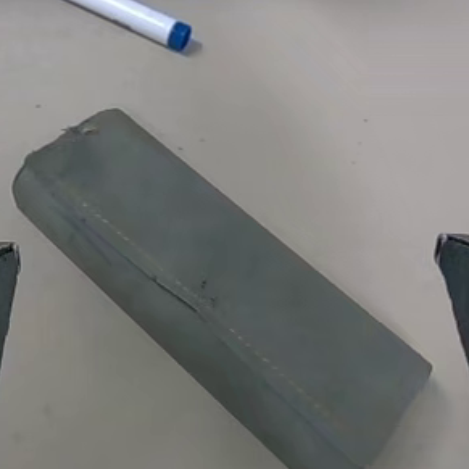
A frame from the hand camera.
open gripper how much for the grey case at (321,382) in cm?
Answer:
5 cm.
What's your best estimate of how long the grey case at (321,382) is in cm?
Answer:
15 cm.
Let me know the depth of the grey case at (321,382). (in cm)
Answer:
20 cm.
